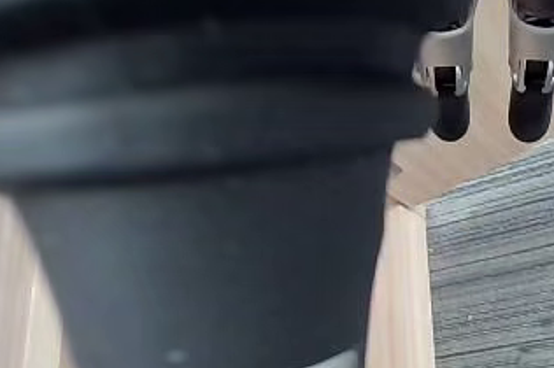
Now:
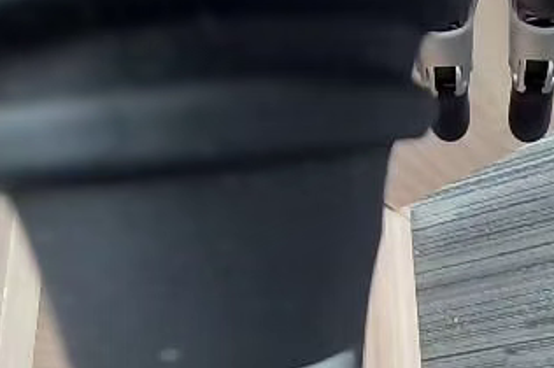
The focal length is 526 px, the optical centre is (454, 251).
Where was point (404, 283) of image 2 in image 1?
[418, 280]
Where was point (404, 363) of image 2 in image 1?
[418, 360]
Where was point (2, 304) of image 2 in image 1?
[30, 301]
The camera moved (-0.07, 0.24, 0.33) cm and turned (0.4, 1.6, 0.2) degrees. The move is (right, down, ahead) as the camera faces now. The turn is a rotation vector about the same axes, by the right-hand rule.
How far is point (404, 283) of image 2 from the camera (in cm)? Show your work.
Same point in image 1: (418, 280)
Lens distortion: small
Without the rotation = (418, 280) rotated by (-0.4, -1.6, -0.2) degrees = (403, 284)
Shift in x = 403 - 404 = -1 px, too small to triangulate
Estimated depth ≈ 71.4 cm
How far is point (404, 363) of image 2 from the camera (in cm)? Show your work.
Same point in image 1: (418, 360)
Lens distortion: small
Without the rotation = (418, 360) rotated by (-0.4, -1.6, -0.2) degrees = (404, 364)
Shift in y = 364 - 363 = 1 px, too small to triangulate
Estimated depth ≈ 66.9 cm
